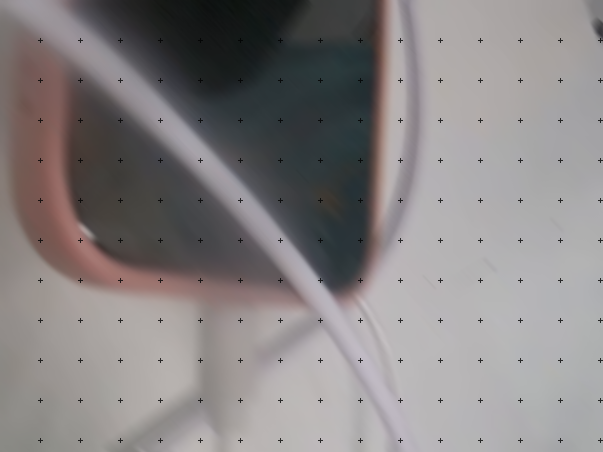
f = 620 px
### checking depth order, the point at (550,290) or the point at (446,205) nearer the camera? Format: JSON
{"result": "point at (446,205)"}

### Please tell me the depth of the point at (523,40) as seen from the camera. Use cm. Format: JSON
{"result_cm": 32.1}

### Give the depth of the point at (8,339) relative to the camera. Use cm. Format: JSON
{"result_cm": 12.7}

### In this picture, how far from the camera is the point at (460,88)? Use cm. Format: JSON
{"result_cm": 27.9}

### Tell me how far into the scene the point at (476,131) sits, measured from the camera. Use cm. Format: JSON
{"result_cm": 28.2}

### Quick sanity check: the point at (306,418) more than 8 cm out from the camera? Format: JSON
{"result": true}

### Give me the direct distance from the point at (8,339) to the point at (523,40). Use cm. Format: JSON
{"result_cm": 26.4}

